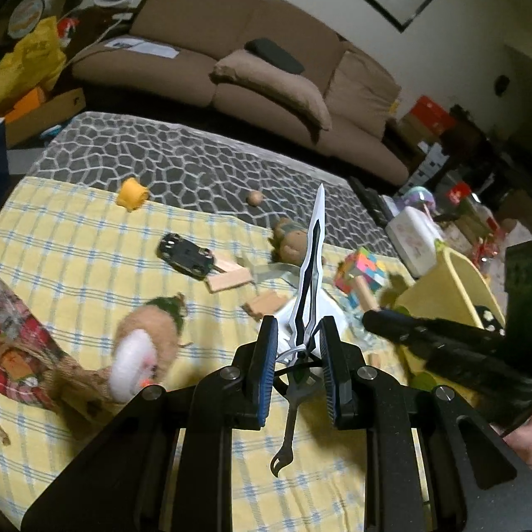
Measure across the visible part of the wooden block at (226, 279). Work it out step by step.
Physical size ≈ 5.2 cm
Opposite edges: (207, 285), (251, 273)
Size in pixels = √((251 - 207)² + (285 - 273)²) = 46 px
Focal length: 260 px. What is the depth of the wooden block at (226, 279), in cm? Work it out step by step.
Depth = focal length × physical size / size in pixels = 260 × 5.2 / 46 = 29.4 cm
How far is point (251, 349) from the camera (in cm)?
9.6
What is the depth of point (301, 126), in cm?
97.0
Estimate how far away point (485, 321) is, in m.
0.38
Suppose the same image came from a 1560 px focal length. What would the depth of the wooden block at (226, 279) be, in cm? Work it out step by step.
Depth = focal length × physical size / size in pixels = 1560 × 5.2 / 46 = 176.3 cm
